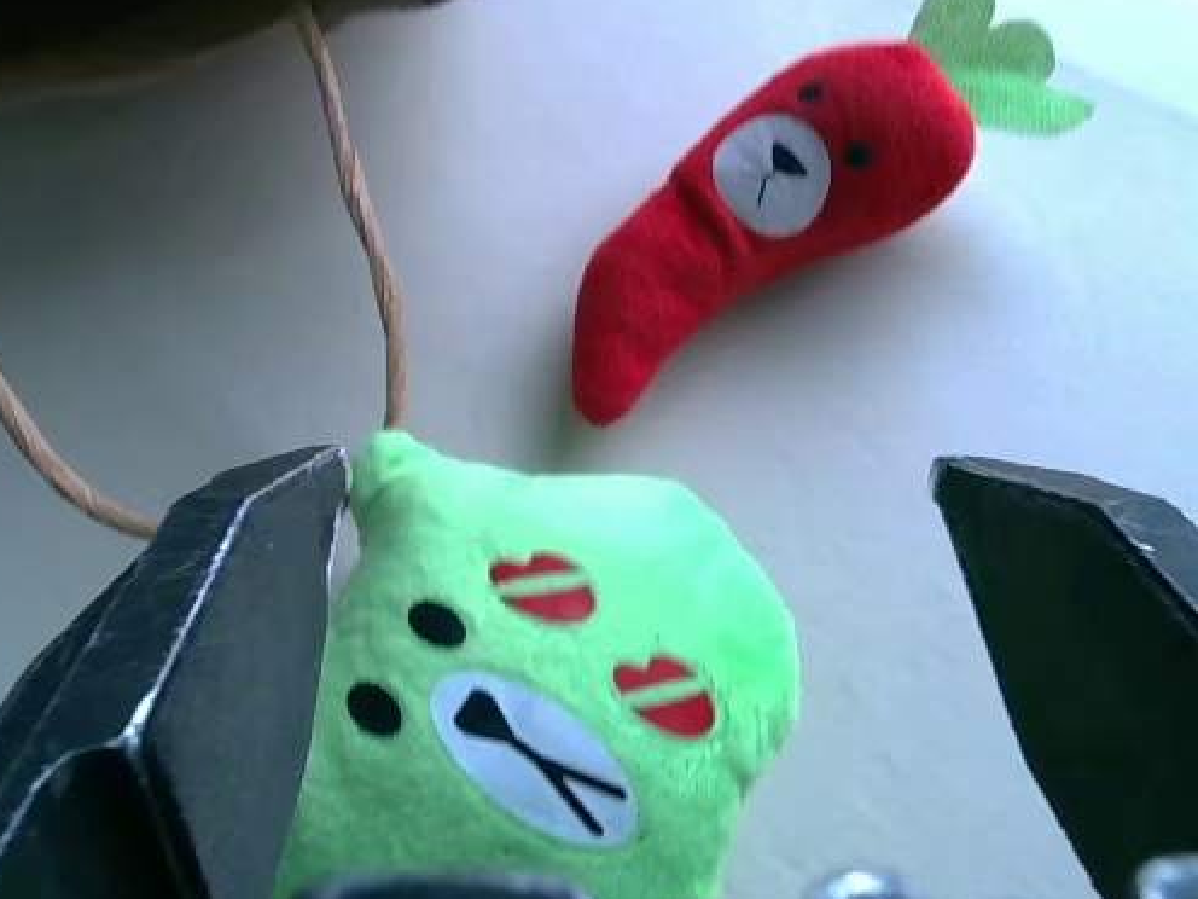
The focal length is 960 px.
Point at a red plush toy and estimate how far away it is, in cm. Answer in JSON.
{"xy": [853, 141], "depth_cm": 17.5}
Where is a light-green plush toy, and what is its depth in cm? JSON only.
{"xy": [559, 680], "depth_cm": 12.3}
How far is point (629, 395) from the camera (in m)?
0.167
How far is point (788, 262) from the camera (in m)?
0.178
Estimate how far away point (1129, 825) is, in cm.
7.3
